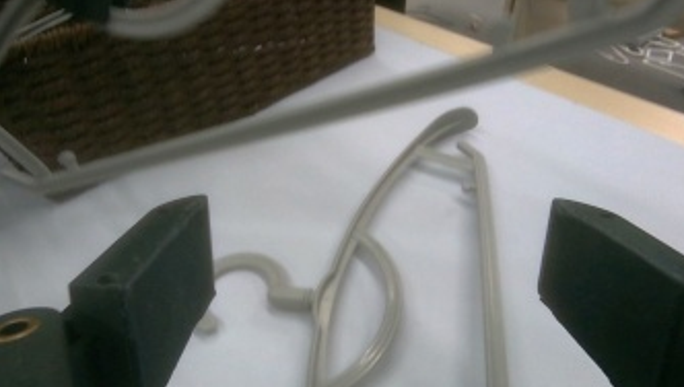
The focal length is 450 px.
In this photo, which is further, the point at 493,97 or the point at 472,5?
the point at 472,5

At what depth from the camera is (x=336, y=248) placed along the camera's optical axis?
0.31m

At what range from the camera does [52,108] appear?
0.31 meters

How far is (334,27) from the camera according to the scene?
0.47 meters

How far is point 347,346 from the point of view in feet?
0.84

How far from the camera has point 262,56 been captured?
1.373 ft

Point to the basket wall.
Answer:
(209, 25)

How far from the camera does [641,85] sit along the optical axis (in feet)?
5.70

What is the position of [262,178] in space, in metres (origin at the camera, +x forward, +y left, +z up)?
(0.368, 0.065, 0.013)

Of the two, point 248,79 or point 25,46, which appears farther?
point 248,79

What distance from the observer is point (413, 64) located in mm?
511

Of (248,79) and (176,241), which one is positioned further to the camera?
(248,79)

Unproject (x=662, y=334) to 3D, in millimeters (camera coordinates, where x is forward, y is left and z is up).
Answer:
(69, -49, -21)

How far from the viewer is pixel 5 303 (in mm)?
279

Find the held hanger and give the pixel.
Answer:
[415, 87]

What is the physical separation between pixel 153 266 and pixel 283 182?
0.959 ft

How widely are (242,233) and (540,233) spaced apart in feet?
0.70

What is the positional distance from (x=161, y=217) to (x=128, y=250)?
13 mm

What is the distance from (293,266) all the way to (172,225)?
0.726 feet
